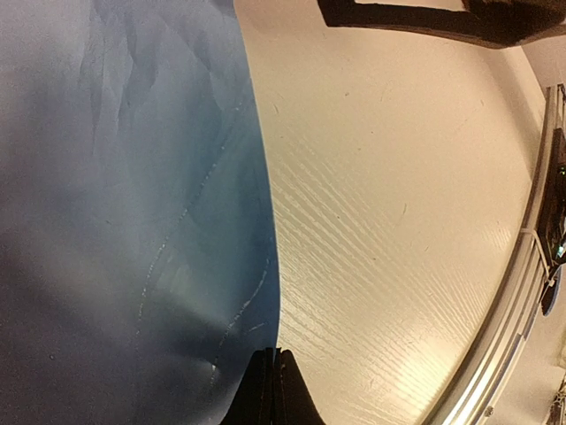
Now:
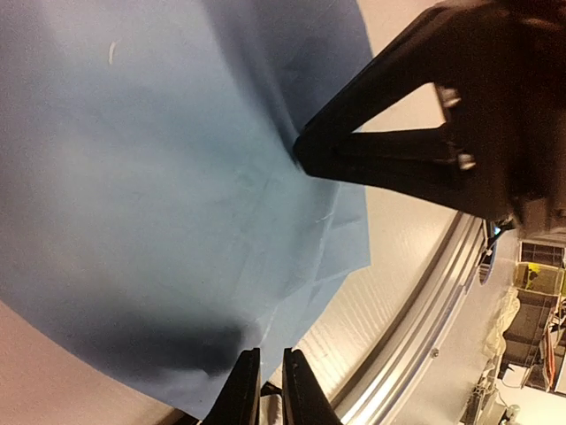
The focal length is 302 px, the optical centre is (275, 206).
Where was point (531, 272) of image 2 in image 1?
out of view
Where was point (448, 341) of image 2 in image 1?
[509, 387]
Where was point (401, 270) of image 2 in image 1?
[440, 360]
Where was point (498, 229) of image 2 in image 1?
[560, 254]
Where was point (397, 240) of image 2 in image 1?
[432, 337]
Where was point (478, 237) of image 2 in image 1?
[537, 274]
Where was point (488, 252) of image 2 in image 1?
[551, 283]
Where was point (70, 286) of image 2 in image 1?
out of view
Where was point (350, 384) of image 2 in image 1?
out of view
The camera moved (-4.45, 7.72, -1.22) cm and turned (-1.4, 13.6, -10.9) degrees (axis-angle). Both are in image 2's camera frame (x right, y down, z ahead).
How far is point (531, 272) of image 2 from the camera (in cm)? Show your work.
Same point in image 1: out of view, so can't triangulate
Depth by eye ≈ 52.9 cm
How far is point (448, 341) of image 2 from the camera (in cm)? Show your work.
Same point in image 1: (509, 387)
Lens distortion: too large to triangulate
Depth by eye ≈ 28.8 cm
